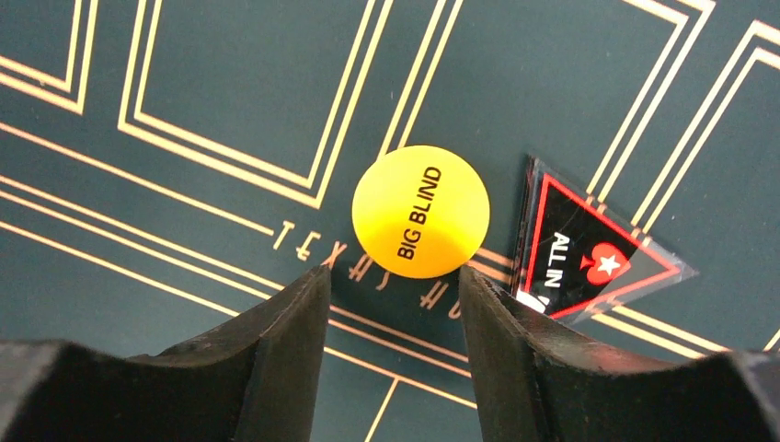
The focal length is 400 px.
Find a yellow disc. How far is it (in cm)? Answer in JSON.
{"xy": [420, 204], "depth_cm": 13.5}
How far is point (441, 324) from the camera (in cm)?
15.7
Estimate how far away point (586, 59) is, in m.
0.126
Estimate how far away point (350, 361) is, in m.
0.165
